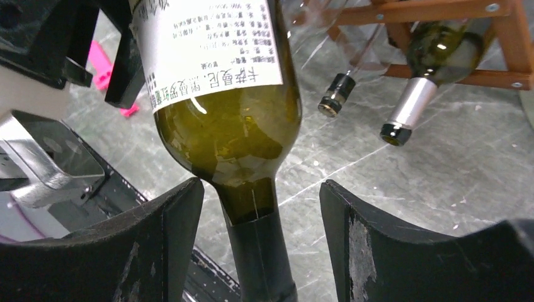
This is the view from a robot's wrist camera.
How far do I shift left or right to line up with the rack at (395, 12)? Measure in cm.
13.3 cm right
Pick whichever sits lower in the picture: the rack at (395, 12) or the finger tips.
the finger tips
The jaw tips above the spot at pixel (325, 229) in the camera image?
yes
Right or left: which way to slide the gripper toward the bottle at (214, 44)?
left
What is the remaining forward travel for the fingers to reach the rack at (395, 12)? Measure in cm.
20.8 cm
